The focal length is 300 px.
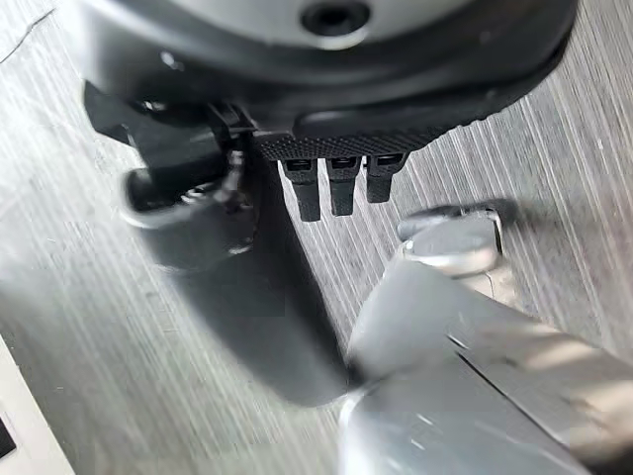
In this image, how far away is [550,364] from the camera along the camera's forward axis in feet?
0.424

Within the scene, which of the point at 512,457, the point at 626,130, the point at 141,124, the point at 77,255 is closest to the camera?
the point at 141,124

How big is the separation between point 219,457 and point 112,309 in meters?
0.563

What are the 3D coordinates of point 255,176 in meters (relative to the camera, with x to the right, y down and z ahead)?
(-0.014, -0.016, 0.068)

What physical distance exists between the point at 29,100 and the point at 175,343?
2.750 feet

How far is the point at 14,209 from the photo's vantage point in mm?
1005

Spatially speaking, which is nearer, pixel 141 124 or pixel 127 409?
pixel 141 124

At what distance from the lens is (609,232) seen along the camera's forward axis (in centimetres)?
52.1

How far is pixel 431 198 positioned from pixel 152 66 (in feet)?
1.980

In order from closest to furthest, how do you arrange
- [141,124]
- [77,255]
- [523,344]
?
[141,124], [523,344], [77,255]

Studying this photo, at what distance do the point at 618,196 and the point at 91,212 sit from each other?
4.048 feet

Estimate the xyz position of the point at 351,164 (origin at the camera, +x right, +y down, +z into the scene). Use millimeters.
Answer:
(16, -36, 130)

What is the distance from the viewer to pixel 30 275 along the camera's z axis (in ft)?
3.456

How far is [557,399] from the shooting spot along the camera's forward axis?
114 mm

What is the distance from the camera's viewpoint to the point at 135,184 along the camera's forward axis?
6.5cm

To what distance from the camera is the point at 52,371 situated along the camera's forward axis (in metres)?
1.125

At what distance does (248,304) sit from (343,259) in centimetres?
60.2

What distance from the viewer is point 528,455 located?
94mm

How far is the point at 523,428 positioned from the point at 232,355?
103 millimetres

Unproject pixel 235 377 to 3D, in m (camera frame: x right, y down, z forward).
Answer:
(-0.221, 0.364, 0.821)

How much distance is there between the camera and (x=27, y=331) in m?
1.131

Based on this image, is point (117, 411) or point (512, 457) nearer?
point (512, 457)

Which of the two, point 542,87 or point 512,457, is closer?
point 512,457
